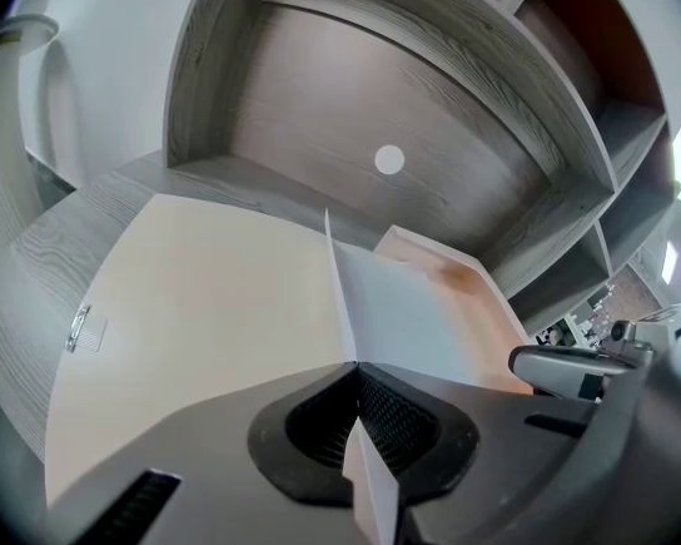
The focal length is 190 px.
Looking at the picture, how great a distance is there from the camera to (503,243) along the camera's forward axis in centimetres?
32.0

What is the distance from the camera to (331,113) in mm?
249

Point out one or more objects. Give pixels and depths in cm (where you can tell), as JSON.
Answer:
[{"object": "open beige folder", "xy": [207, 308], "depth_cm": 13.0}, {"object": "desk", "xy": [31, 285]}]

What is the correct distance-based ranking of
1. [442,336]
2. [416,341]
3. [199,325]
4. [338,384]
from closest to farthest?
[338,384] → [199,325] → [416,341] → [442,336]

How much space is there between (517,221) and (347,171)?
1.217ft

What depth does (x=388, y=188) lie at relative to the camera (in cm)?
32.1

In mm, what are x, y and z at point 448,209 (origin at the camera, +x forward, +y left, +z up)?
(326, -212, 124)

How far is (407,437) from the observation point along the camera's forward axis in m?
0.065

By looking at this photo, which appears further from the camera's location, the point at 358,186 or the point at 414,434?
the point at 358,186

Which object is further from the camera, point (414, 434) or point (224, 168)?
point (224, 168)

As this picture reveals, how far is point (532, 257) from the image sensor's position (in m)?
0.247

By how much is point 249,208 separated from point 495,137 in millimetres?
404

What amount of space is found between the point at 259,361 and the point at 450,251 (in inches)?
12.27

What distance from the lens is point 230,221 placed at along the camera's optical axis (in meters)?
0.193

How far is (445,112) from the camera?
0.214m

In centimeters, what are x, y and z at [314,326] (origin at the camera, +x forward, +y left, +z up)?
(16.1, 2.3, -4.7)

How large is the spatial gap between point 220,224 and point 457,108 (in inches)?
14.56

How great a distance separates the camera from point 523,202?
27.3cm
